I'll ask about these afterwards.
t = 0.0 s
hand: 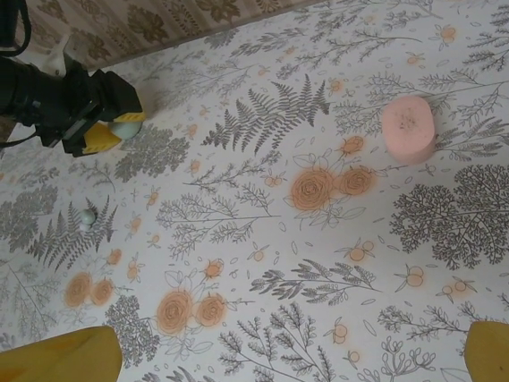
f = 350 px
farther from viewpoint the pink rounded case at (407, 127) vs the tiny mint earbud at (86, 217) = tiny mint earbud
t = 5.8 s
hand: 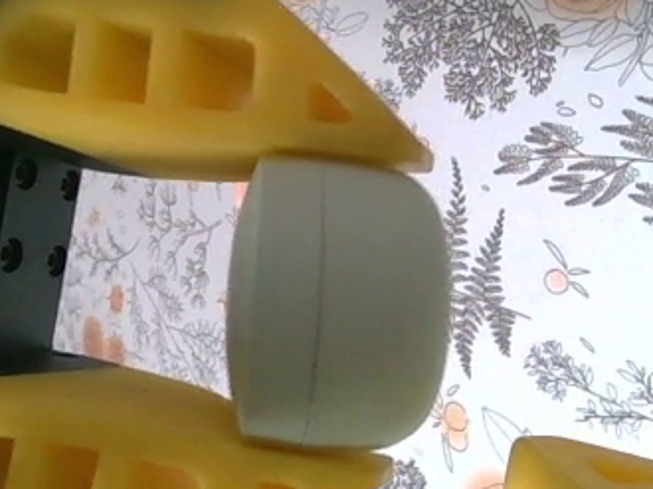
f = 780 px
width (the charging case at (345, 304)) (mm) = 26
